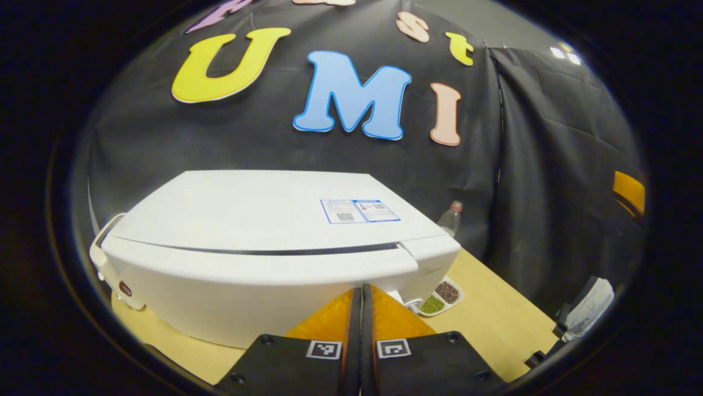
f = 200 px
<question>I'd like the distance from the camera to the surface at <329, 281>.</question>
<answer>5.2 in.</answer>
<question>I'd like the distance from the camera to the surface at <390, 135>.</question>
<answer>23.2 in.</answer>
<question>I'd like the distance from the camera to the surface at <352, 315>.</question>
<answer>3.7 in.</answer>
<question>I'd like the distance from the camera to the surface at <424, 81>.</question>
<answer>22.1 in.</answer>
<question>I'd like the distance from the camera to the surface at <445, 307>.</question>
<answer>13.3 in.</answer>
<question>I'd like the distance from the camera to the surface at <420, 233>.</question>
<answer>8.1 in.</answer>
